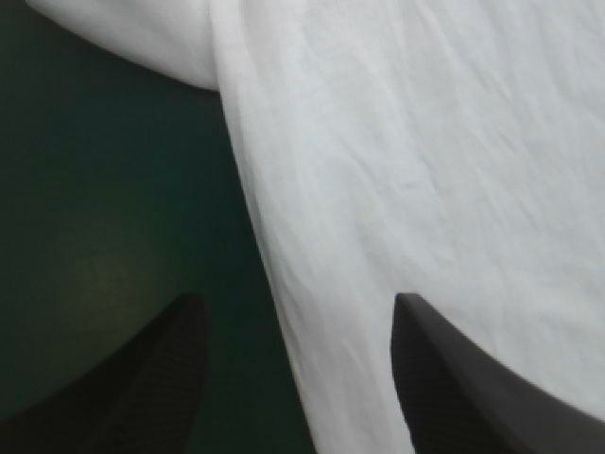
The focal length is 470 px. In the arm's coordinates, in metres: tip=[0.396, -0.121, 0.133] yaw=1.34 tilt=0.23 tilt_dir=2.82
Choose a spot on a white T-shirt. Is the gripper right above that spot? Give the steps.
White T-shirt: pixel (419, 141)
Going straight down, the gripper lands at: (300, 281)
Gap right in the image ~ 0.043 m
Gap up in the image ~ 0.046 m
Image right, in the arm's axes = (cos(yaw), sin(yaw)) = (cos(1.34), sin(1.34)) = (0.229, 0.973)
Image up, in the arm's axes = (-sin(yaw), cos(yaw)) = (-0.973, 0.229)
Move = gap right * image right + gap up * image up = 0.043 * (0.229, 0.973) + 0.046 * (-0.973, 0.229) = (-0.035, 0.052) m
New position = tip + move = (0.396, -0.121) + (-0.035, 0.052) = (0.361, -0.069) m
Length of the move = sqrt((-0.035)**2 + 0.052**2) = 0.063 m
Lined up (within 0.02 m)? 0.063 >= 0.02, so no
